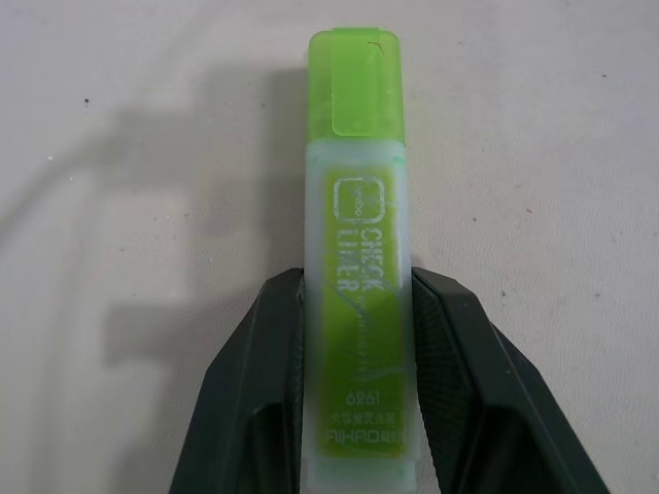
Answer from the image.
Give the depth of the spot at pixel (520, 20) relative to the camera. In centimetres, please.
Approx. 13 cm.
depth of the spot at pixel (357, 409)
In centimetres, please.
Approx. 8 cm.
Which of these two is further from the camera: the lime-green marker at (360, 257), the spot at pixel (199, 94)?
The spot at pixel (199, 94).
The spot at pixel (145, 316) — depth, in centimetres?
Approx. 10 cm.
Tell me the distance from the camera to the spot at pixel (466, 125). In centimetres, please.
Approx. 12 cm.
